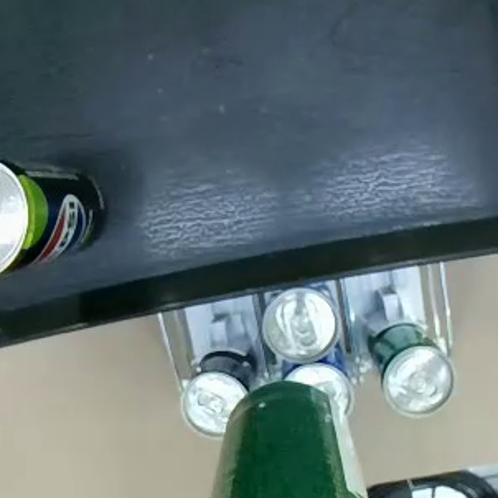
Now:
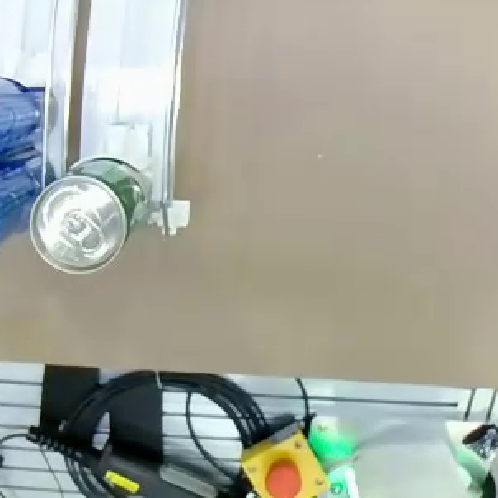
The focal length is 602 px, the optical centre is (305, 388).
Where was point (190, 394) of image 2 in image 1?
[434, 488]
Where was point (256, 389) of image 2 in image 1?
[488, 473]
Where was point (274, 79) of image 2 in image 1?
hidden
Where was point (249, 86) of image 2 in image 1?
hidden
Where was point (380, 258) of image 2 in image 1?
out of view
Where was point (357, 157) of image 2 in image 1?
out of view
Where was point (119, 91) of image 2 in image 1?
hidden
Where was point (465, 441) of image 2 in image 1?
out of view
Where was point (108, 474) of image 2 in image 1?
out of view
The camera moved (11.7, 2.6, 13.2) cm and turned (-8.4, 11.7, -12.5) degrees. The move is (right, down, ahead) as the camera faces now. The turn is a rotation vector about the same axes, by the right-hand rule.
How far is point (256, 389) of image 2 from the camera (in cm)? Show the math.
In image 1: (488, 473)
Lens distortion: too large to triangulate
Estimated depth ≈ 67.1 cm
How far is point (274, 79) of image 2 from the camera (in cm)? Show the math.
In image 1: hidden, so can't triangulate
Estimated depth ≈ 38.8 cm
